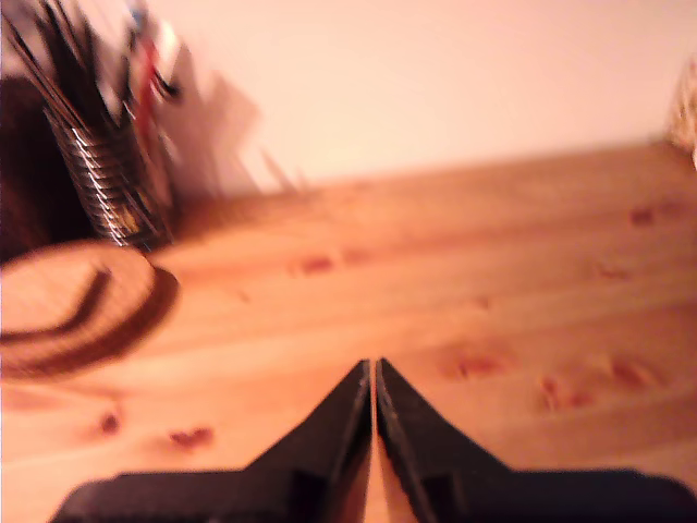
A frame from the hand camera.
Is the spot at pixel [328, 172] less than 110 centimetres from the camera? Yes
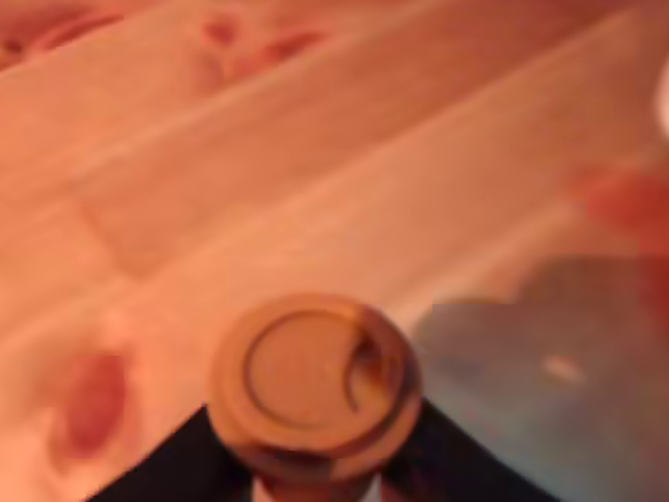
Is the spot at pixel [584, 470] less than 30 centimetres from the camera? Yes
